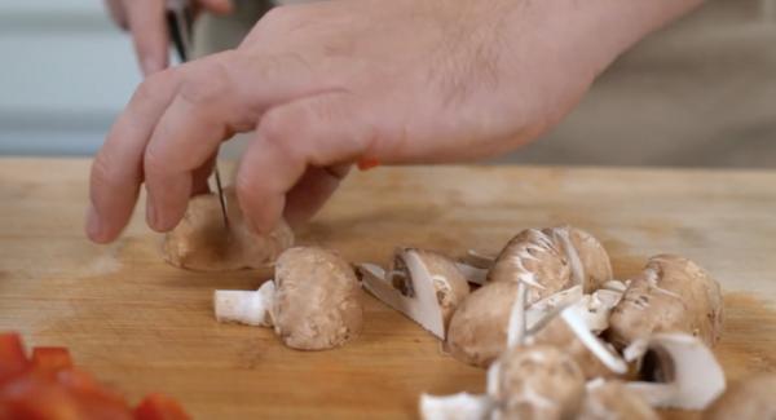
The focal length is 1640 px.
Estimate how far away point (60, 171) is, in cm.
72.0
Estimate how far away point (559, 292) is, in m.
0.56
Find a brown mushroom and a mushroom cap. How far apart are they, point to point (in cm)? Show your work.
Brown mushroom: at (301, 300), depth ≈ 54.6 cm
Mushroom cap: at (221, 239), depth ≈ 61.2 cm
Gap across the image ≈ 3.8 cm
Depth gap = 61.2 - 54.6 = 6.6 cm
Straight-line distance = sqrt(gap across the image^2 + depth gap^2) = sqrt(3.8^2 + 6.6^2) = 7.6 cm
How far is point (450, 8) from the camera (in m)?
0.60
